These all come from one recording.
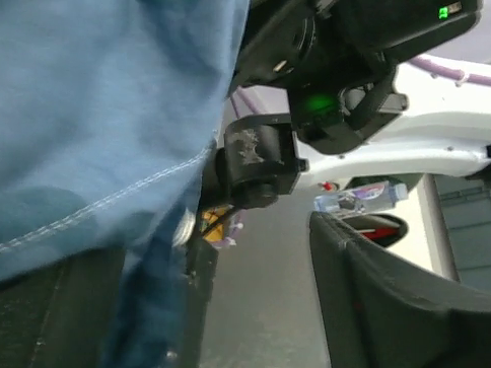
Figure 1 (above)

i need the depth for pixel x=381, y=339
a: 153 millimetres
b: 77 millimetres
b
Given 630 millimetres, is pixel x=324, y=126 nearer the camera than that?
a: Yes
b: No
a
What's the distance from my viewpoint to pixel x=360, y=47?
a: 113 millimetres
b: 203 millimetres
b
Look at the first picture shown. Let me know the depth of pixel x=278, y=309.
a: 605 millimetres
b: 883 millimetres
a
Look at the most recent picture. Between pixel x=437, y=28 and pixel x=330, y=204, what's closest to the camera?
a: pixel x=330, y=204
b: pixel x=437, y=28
b
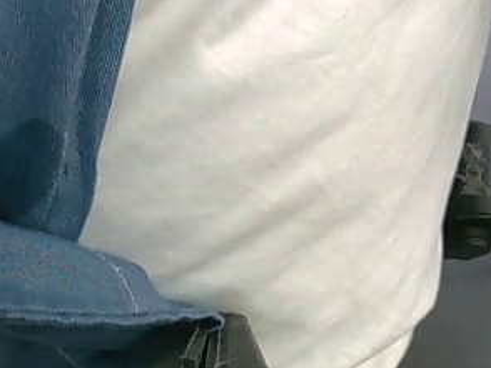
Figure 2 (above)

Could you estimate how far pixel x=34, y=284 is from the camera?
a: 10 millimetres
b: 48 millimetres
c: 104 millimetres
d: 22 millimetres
c
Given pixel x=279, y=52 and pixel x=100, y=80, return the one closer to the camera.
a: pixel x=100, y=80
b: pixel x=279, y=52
a
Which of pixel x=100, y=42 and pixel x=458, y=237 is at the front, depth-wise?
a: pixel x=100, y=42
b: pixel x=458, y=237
a
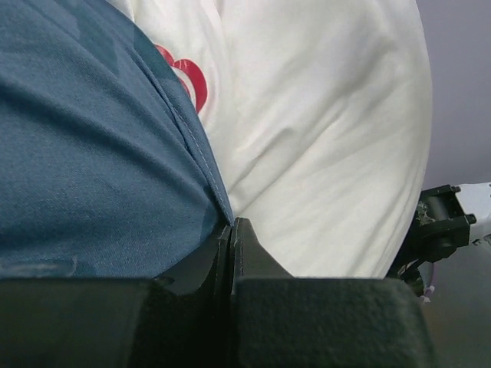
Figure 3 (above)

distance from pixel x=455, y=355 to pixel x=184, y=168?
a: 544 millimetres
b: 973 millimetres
a
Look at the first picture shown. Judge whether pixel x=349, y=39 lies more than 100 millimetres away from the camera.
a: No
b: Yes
b
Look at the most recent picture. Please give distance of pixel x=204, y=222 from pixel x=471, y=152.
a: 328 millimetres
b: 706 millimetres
b
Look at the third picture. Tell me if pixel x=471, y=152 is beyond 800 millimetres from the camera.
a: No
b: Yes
a
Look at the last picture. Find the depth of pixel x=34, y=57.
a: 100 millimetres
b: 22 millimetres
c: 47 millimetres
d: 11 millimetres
a
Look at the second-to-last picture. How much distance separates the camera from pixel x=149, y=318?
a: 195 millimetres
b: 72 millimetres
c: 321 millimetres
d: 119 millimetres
d
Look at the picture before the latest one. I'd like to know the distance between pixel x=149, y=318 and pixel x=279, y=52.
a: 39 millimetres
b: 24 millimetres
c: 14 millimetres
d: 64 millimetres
d
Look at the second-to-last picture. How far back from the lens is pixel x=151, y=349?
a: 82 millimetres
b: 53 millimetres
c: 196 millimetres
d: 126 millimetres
d
